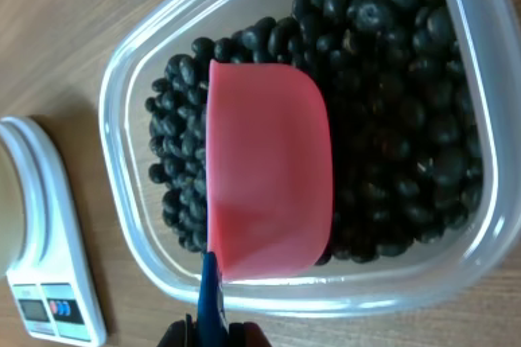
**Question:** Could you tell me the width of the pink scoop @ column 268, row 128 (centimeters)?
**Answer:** 3.7 centimeters.

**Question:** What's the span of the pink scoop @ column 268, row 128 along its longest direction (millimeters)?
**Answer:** 66 millimeters.

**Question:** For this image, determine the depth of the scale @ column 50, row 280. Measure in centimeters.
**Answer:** 39.5 centimeters.

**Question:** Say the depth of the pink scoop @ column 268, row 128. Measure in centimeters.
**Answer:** 12.9 centimeters.

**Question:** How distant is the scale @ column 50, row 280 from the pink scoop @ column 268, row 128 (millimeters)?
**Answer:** 331 millimeters.

